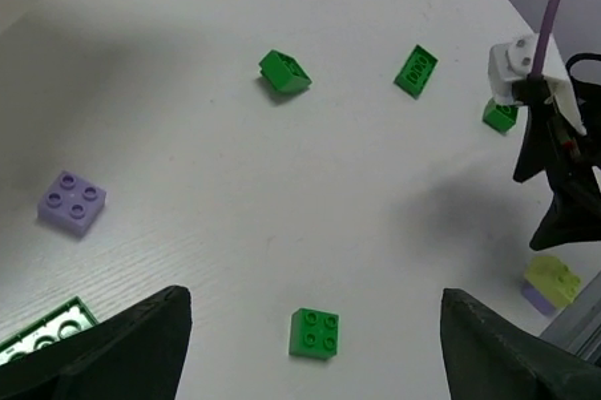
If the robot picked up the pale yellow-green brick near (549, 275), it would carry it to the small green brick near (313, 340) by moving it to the left in the frame.
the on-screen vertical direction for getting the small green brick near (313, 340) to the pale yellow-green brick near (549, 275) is up
